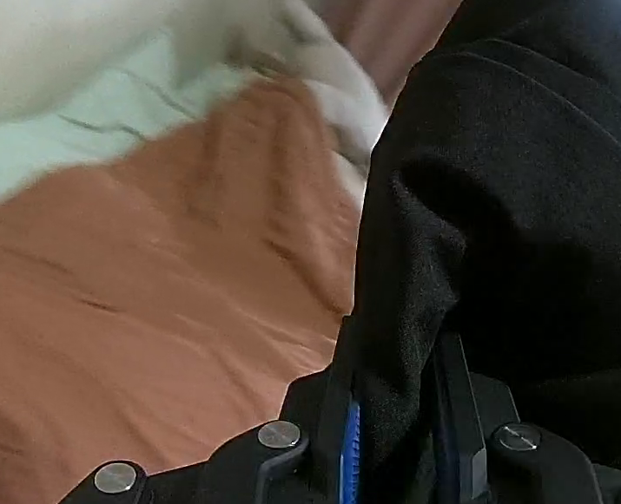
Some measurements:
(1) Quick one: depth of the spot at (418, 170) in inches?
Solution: Looks like 4 inches.
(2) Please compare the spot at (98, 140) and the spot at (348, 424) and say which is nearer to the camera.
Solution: the spot at (348, 424)
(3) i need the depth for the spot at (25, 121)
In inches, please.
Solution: The camera is 30 inches from the spot at (25, 121).
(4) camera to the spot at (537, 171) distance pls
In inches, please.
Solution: Around 4 inches.
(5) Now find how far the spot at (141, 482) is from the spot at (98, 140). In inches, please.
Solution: approx 35 inches
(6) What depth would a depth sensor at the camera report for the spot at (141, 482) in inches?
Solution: Approximately 3 inches.
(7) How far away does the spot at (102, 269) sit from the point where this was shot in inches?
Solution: About 28 inches from the camera.
